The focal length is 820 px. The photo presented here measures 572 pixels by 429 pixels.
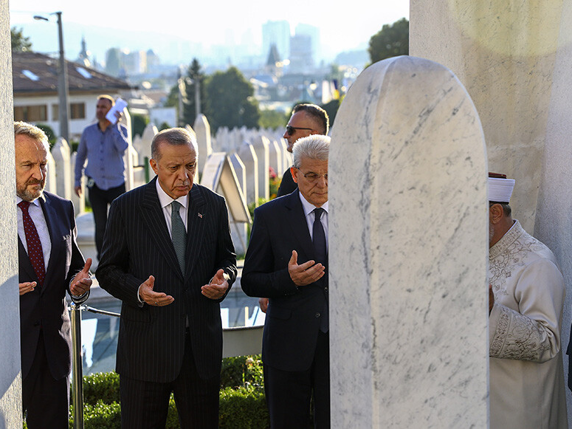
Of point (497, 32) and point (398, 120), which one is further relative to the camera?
point (497, 32)

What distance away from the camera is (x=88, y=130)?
10.9m

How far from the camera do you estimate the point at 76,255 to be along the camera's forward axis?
4750 millimetres

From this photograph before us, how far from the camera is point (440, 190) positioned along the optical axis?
97.1 inches

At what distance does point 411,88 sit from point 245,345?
184 inches

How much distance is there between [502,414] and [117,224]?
2188 mm

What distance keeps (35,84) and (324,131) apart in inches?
1936

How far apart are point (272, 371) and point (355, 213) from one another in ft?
6.79

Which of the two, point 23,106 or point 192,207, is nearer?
point 192,207

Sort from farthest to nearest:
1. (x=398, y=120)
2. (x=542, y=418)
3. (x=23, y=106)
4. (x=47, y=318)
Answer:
(x=23, y=106), (x=47, y=318), (x=542, y=418), (x=398, y=120)

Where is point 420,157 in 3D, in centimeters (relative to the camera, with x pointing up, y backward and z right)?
(17, -243, 40)

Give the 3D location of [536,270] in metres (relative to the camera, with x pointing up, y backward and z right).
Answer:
(-0.25, -3.67, 1.12)

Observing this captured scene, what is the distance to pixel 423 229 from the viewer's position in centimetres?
246

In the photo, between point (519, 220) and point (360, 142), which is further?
point (519, 220)

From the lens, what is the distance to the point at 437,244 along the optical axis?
248 centimetres

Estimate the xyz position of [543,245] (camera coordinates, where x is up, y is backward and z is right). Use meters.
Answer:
(-0.14, -3.83, 1.20)

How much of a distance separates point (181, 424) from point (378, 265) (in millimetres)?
2396

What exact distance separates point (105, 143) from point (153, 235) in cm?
671

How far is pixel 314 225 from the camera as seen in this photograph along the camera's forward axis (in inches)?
174

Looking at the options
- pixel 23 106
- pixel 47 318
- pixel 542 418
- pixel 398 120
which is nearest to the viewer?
pixel 398 120

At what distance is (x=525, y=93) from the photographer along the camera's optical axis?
15.3 feet

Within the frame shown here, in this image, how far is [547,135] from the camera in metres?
4.72

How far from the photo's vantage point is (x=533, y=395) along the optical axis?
12.3ft
